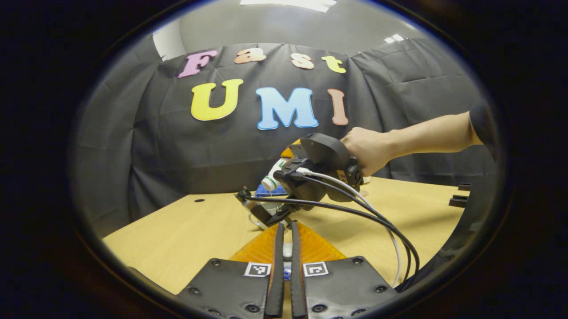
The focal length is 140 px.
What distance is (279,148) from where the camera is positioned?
2.703ft

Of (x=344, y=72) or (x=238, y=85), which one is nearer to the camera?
(x=238, y=85)

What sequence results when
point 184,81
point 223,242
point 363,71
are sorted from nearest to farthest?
point 223,242 → point 184,81 → point 363,71

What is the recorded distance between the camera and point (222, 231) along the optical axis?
323 millimetres

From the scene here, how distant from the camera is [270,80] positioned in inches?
32.14

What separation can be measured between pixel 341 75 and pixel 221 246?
1.428m

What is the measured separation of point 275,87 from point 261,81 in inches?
4.30

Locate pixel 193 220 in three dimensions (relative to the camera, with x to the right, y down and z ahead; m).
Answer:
(-0.314, 0.224, 0.380)

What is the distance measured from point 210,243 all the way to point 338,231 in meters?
0.312

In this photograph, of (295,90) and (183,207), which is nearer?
(183,207)

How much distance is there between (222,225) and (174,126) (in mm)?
780

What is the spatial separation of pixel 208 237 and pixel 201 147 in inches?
24.68

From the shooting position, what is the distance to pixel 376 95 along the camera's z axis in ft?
2.752

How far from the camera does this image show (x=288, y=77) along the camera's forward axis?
841 mm

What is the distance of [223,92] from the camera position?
29.61 inches

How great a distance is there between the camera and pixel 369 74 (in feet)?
2.731

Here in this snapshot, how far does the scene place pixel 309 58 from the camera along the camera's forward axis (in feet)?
2.890

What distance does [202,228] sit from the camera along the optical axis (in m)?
0.328

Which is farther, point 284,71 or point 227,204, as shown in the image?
point 284,71

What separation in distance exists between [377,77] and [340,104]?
0.497 meters

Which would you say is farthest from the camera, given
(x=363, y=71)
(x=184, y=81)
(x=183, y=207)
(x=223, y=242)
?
(x=363, y=71)

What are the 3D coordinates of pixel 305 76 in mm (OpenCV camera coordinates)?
(161, -742, 868)

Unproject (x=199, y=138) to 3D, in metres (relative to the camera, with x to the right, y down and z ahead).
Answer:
(-0.506, -0.166, 0.724)
